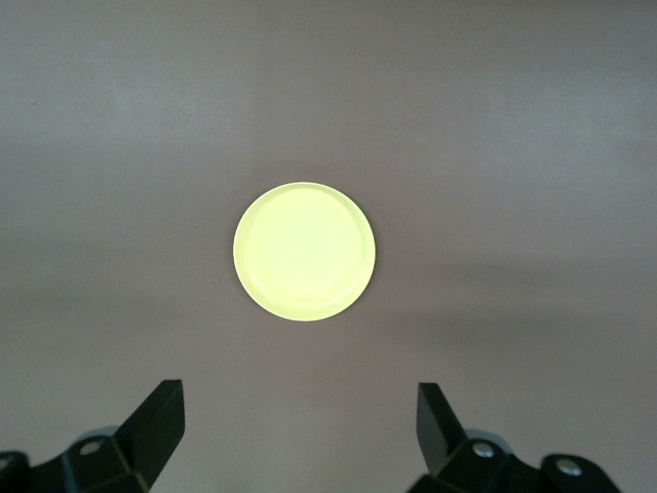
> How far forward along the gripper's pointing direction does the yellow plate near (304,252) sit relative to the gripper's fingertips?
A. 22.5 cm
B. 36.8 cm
B.
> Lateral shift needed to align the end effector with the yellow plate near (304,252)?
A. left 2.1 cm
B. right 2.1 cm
A.
